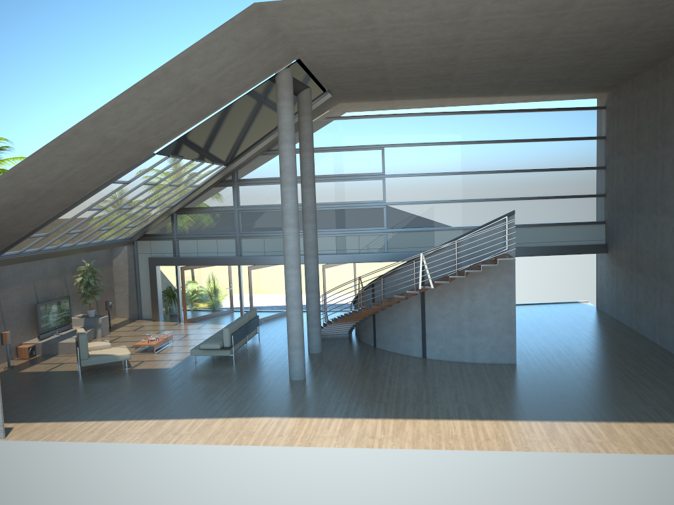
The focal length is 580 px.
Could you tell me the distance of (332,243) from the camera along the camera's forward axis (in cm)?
1925

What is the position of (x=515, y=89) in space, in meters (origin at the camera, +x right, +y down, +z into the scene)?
(5.34, -4.87, 17.44)

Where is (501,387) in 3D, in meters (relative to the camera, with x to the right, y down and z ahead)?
(3.44, 2.82, 12.17)

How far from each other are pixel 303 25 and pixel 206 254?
11334 mm

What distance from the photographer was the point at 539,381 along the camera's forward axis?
1246 centimetres

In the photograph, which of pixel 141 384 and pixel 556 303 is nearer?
pixel 141 384

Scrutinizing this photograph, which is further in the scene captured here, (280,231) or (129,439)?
(280,231)

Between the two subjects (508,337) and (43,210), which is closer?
(43,210)

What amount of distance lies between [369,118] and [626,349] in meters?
10.1

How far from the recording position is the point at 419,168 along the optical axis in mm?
18851

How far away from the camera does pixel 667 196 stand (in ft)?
47.0

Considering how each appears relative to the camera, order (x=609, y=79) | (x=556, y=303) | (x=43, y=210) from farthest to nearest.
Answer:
(x=556, y=303), (x=609, y=79), (x=43, y=210)

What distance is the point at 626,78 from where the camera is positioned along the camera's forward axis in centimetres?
1635

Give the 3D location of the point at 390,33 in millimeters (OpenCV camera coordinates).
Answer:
(1014, -4137, 11034)

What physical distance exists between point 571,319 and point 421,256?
314 inches

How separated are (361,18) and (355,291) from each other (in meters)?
12.1

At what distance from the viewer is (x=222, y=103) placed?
12603 millimetres

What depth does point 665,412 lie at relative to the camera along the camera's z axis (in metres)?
10.5

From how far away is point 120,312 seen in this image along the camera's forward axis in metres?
21.6

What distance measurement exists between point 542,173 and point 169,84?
42.8 feet

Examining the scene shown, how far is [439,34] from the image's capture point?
36.8 feet

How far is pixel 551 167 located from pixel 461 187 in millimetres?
3026

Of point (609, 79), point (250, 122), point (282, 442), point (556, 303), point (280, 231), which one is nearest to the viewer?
point (282, 442)
